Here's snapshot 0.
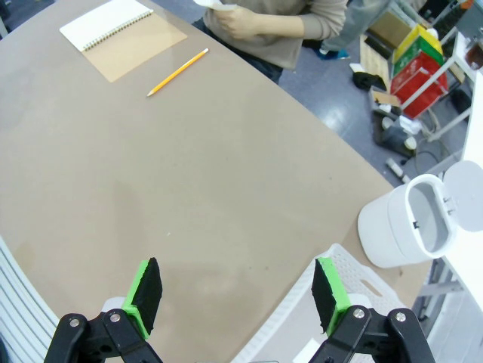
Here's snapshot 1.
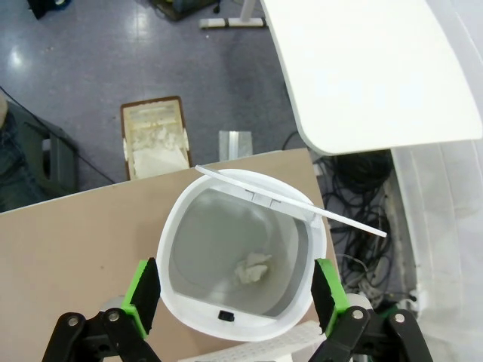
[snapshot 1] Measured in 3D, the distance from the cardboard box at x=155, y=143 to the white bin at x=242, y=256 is 932 millimetres.
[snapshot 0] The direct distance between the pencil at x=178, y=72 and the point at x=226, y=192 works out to 264 millimetres.
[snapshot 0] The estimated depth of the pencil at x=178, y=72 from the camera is 505 millimetres.
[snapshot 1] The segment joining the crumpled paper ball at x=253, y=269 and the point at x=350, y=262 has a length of 1177 millimetres.
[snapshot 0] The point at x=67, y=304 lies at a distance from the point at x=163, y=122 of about 349 millimetres.
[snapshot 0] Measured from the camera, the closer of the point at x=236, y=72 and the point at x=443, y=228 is the point at x=443, y=228.
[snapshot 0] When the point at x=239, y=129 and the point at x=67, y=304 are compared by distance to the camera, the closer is the point at x=67, y=304.
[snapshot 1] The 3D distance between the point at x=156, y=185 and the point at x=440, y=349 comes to 1713 millimetres.
